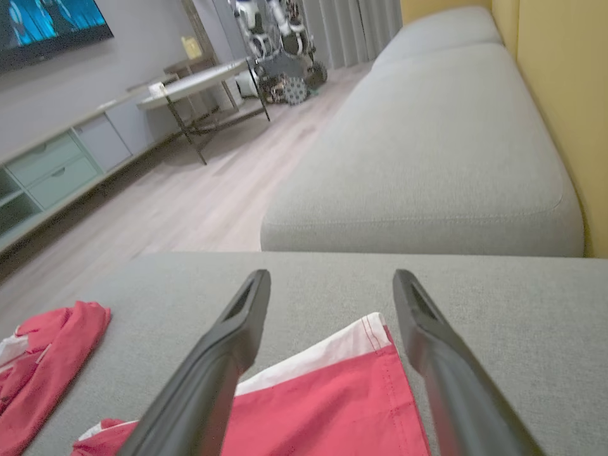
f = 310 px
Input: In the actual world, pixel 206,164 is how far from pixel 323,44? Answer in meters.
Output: 2.1 m
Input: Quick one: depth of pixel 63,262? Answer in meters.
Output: 1.7 m
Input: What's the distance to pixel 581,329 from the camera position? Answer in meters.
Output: 0.2 m
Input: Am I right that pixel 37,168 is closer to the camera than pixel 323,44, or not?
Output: yes
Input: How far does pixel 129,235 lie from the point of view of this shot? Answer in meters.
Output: 1.7 m
